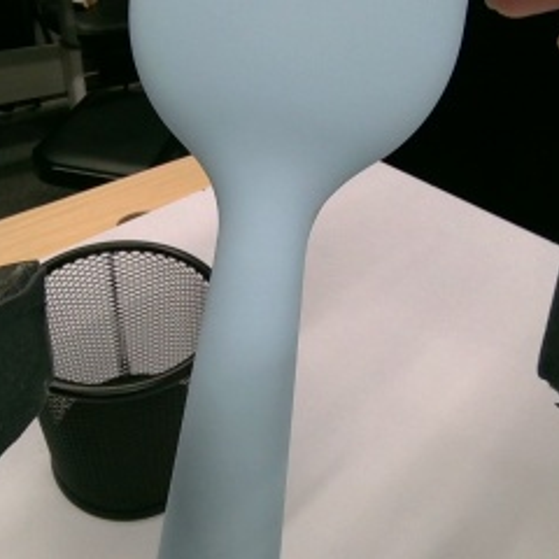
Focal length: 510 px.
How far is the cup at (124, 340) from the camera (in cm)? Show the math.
Real span ≈ 12.8 cm
Endpoints: (119, 518), (127, 243)
Apparent span = √((127 − 119)² + (518 − 243)²) = 275 px
Depth = focal length × real span ÷ apparent span = 510 × 12.8 ÷ 275 = 23.7 cm
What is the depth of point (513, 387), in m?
0.319
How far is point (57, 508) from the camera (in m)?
0.237
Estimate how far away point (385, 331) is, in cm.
34.8
